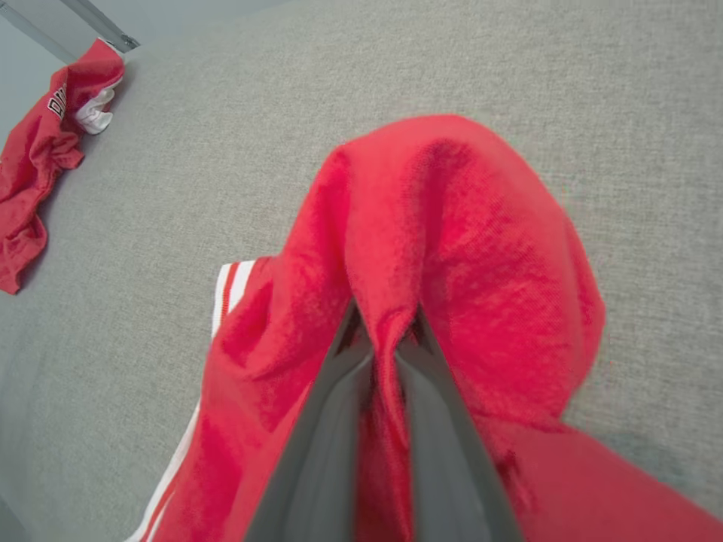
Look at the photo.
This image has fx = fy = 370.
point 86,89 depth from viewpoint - 36 cm.
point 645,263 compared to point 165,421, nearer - Point 645,263.
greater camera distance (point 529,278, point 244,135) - Point 244,135.
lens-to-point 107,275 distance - 27 cm.
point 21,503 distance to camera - 26 cm.
